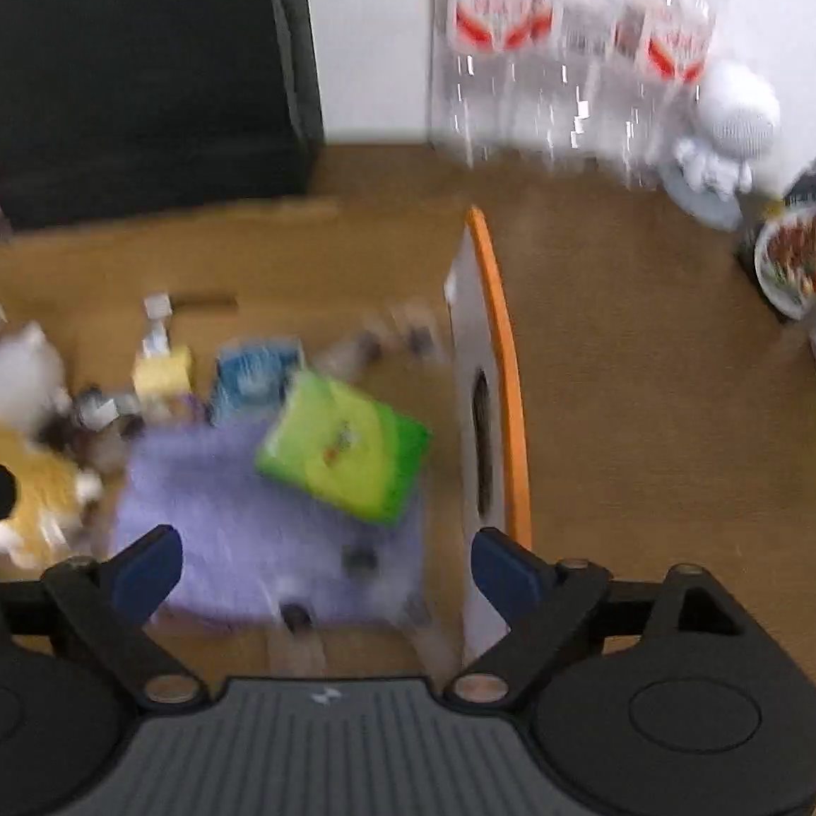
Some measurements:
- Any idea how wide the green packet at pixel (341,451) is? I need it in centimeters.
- 6.5 cm
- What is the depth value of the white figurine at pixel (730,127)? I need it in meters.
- 0.258 m
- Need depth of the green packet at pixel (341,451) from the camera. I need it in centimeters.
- 22.3 cm
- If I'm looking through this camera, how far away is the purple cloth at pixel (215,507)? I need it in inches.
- 9.0 in
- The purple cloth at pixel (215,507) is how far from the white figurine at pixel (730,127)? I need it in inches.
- 16.9 in
